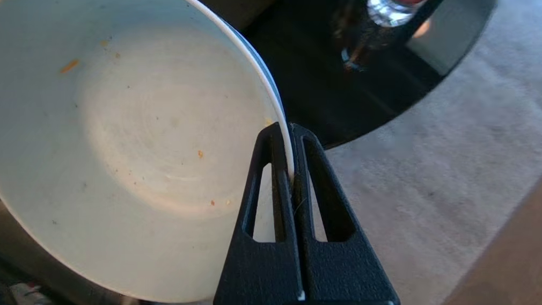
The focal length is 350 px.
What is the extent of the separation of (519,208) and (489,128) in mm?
222

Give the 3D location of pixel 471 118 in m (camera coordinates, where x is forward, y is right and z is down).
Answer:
(0.984, 0.559, -0.094)

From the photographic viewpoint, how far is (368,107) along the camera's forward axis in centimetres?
47.2

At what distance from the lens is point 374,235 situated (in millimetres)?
885

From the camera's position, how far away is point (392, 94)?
1.569 ft

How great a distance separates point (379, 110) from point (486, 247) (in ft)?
2.152

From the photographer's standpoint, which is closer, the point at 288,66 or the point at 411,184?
the point at 288,66

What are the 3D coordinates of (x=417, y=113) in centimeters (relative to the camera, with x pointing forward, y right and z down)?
(97.3, 40.6, -10.8)

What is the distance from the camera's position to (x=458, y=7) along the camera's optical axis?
0.511m

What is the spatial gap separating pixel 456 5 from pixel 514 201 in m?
0.654

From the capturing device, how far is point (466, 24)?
1.656ft

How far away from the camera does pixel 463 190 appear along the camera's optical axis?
925 mm

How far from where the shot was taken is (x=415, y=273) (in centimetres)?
87.0

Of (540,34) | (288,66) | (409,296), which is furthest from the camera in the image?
(540,34)

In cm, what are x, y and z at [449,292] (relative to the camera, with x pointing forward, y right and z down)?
(86.5, 43.8, 34.3)

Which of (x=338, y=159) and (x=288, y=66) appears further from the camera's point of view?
(x=338, y=159)

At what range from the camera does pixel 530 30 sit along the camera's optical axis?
1.064m

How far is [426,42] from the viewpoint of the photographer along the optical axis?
0.496 m

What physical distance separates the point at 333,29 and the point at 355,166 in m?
0.489

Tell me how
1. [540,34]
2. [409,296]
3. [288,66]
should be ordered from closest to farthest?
1. [288,66]
2. [409,296]
3. [540,34]

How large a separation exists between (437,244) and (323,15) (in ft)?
2.213

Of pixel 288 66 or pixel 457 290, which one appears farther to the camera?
pixel 457 290

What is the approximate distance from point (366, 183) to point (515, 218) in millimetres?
400
